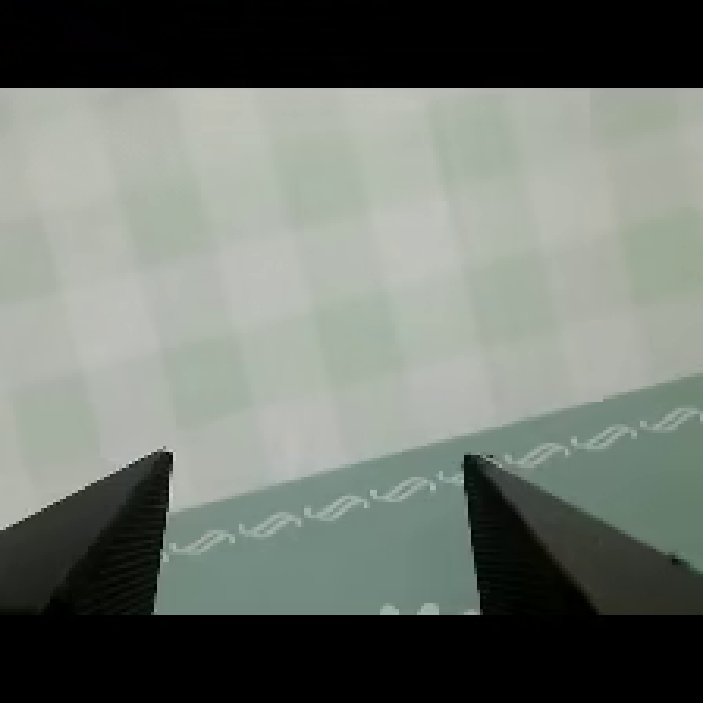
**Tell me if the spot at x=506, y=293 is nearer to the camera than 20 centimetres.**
no

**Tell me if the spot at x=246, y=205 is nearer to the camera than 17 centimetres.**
no

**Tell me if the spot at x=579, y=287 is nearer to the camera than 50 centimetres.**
yes

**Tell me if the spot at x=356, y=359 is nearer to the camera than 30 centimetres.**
no

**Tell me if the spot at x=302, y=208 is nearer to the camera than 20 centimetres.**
no

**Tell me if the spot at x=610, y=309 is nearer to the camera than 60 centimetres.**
yes

